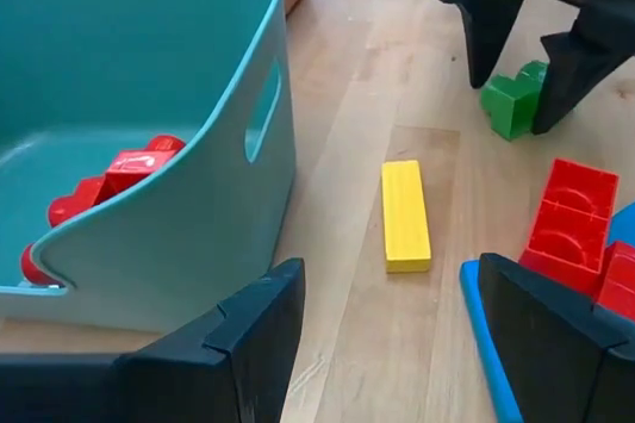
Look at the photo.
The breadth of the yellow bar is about 0.023 metres.
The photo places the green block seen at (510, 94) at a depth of 0.247 metres.
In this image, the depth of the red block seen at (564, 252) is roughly 0.176 metres.
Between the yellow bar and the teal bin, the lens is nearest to the yellow bar.
